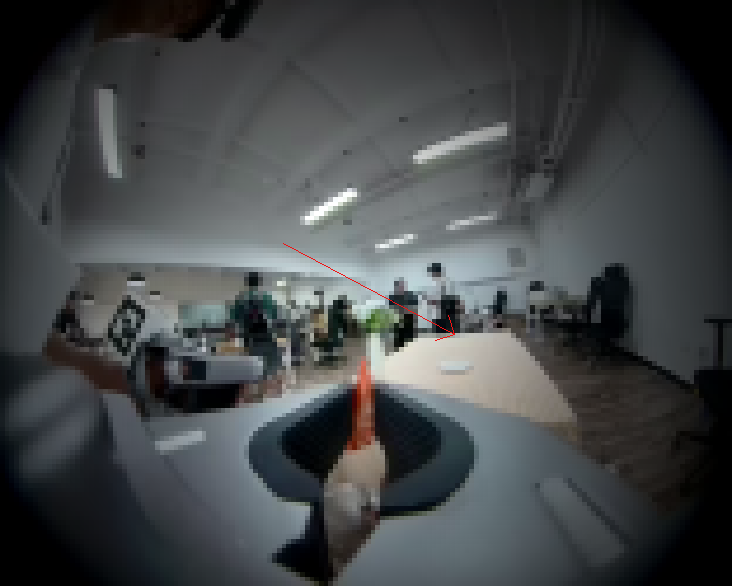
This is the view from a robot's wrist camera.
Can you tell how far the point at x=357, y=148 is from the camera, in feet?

7.5 ft.

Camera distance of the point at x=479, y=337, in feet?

3.9 ft.

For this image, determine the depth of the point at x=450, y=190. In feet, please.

10.9 ft.

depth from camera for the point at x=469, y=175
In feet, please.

9.2 ft.

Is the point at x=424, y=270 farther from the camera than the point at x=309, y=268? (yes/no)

Yes.

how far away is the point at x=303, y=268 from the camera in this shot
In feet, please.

13.4 ft.

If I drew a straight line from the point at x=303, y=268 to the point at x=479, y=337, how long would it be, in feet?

12.8 ft.

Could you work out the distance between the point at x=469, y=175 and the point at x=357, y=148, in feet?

7.5 ft.

